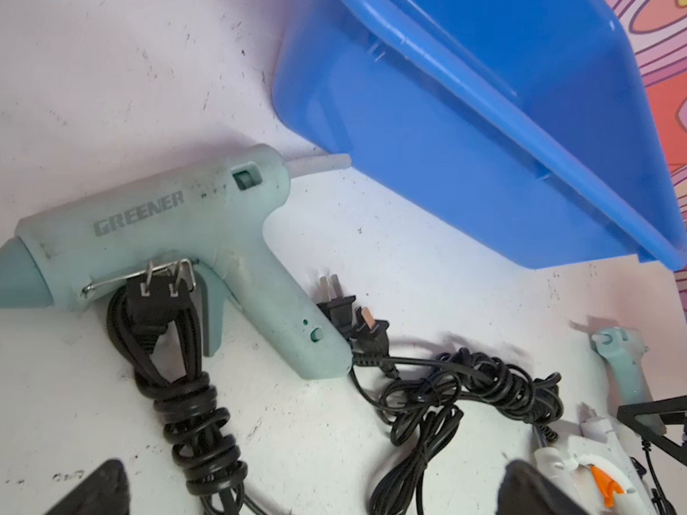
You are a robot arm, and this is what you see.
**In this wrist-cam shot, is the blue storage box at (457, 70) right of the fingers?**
yes

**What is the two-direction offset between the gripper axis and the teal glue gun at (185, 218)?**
left by 6 cm; up by 2 cm

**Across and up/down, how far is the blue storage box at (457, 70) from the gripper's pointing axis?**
right by 8 cm; up by 8 cm

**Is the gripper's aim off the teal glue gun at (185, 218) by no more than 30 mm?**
no

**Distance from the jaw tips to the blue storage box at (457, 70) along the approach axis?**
16 cm

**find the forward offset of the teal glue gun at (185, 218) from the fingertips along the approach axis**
12 cm

